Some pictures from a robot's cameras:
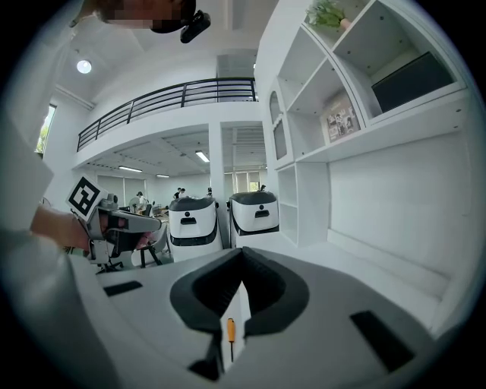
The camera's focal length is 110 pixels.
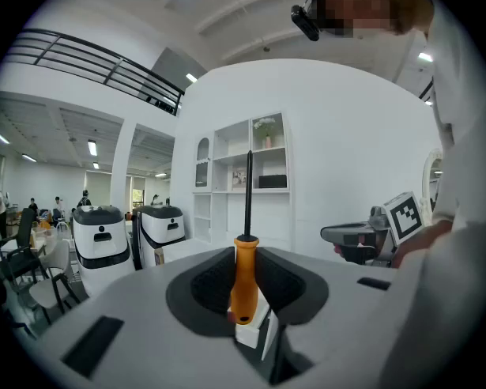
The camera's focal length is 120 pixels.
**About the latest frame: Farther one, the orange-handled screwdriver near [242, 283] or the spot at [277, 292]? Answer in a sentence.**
The orange-handled screwdriver near [242, 283] is the more distant one.

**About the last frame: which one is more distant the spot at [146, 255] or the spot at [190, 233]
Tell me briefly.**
Probably the spot at [190, 233].

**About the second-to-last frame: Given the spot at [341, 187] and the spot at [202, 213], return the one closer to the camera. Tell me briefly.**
Closer: the spot at [341, 187]

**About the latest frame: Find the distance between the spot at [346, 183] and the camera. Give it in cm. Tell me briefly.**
Estimated at 74.1 centimetres.

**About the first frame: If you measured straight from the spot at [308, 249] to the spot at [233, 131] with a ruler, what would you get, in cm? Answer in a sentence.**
I get 243.6 centimetres.

